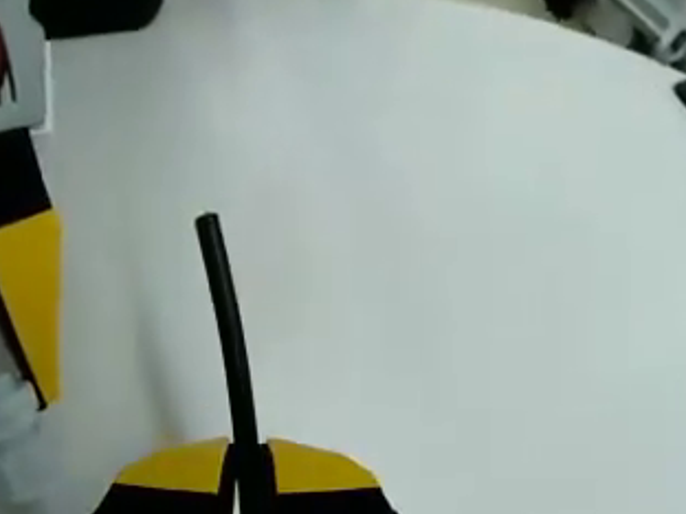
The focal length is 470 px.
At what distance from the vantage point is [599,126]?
1.267 feet

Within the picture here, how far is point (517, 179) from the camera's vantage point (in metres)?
0.29

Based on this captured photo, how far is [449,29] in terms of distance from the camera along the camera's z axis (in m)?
0.39

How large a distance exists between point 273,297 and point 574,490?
18.0 cm

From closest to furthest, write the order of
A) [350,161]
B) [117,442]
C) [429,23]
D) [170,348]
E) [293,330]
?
[117,442] → [170,348] → [293,330] → [350,161] → [429,23]

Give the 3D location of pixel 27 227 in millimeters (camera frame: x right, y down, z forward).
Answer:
(-73, -6, 90)

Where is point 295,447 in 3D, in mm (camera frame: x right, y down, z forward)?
(-9, 45, 103)

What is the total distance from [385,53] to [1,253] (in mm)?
307

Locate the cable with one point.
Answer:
(229, 308)

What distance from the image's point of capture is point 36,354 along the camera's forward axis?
3.63 inches

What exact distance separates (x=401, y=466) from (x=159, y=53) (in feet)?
0.87

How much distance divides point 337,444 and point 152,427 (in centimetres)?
7.0

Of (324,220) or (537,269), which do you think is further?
(537,269)

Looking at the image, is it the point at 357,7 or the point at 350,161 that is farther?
the point at 357,7

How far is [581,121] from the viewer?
0.38 meters

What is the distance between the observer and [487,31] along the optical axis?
0.42 meters

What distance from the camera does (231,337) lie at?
0.382 ft

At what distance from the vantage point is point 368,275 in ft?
0.71
